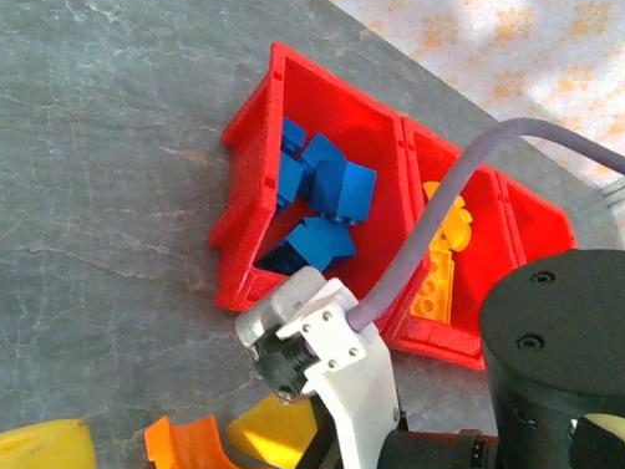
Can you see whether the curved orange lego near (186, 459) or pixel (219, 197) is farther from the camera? Pixel (219, 197)
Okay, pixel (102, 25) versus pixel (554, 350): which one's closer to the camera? Pixel (554, 350)
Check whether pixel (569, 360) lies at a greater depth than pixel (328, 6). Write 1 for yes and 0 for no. 0
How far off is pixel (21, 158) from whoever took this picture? Roughly 0.285 m
